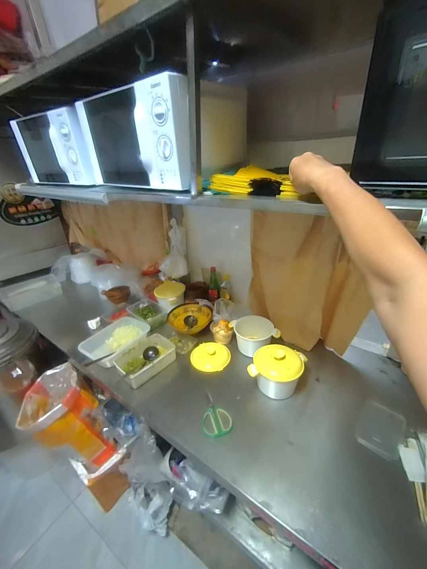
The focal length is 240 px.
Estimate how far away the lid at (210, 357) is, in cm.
109.6
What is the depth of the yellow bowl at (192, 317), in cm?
129.0
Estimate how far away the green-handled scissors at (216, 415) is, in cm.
85.5
